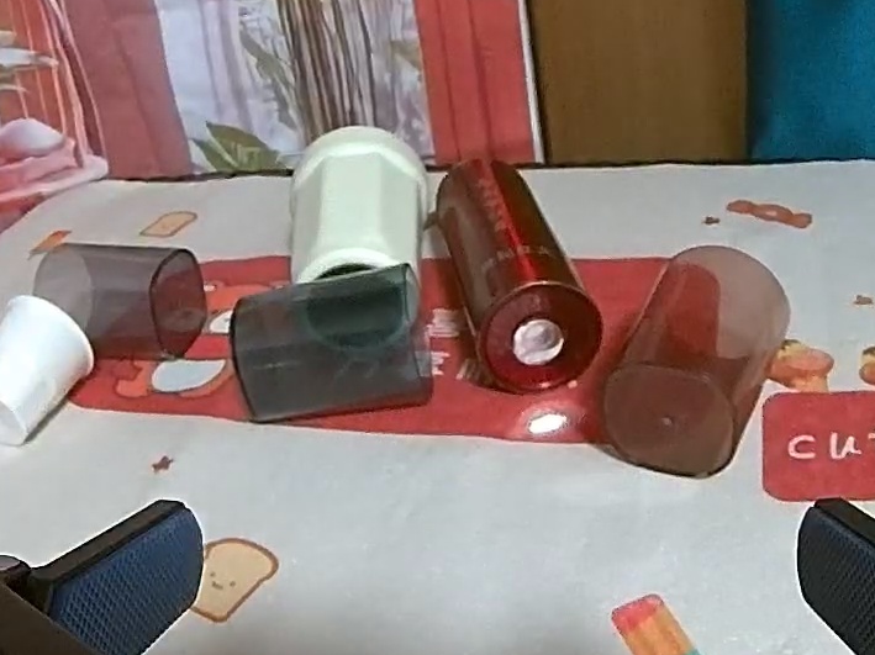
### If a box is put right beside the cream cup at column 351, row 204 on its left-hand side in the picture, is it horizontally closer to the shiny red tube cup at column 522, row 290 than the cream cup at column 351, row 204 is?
No

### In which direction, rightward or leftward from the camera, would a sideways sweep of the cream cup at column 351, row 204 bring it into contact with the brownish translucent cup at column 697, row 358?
Rightward

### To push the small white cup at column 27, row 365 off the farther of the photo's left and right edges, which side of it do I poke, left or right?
Left

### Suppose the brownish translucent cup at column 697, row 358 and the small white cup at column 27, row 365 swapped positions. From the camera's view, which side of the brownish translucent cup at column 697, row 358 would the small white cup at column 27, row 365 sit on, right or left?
Right

